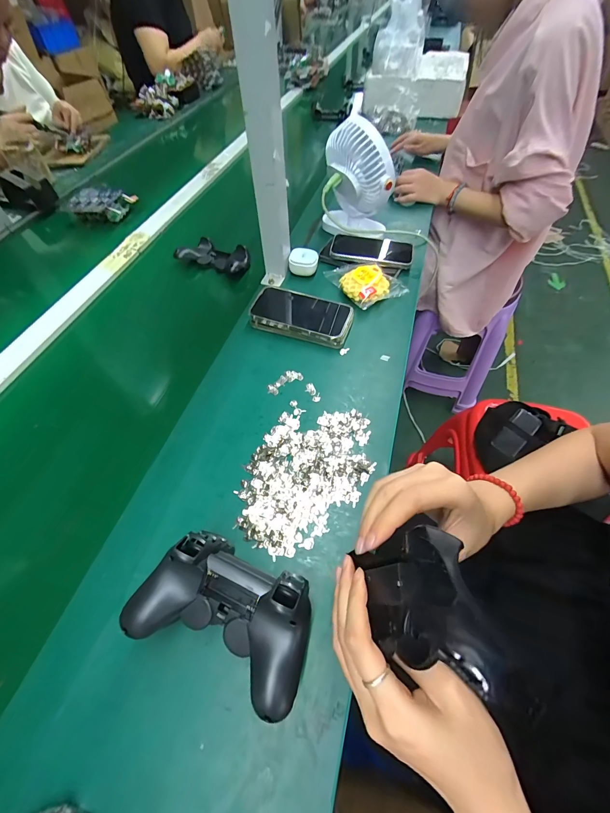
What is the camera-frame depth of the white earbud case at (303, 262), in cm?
61.5
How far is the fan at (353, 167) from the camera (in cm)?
61.8
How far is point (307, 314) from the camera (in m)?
0.526
